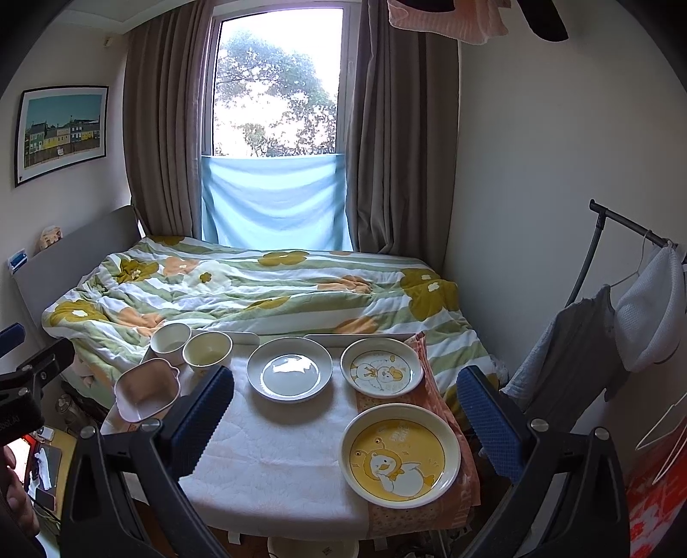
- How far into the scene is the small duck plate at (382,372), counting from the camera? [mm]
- The depth is 545 millimeters.
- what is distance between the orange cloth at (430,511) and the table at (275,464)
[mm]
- Estimated: 256 millimeters.
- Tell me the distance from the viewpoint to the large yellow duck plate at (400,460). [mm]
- Close to 359 millimeters.
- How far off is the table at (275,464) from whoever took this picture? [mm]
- Depth: 350 millimeters.
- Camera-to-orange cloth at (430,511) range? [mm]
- Somewhere near 278 millimeters.
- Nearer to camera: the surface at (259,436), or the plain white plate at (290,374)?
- That's the surface at (259,436).
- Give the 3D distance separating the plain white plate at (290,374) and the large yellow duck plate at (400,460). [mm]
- It's about 286 millimeters.
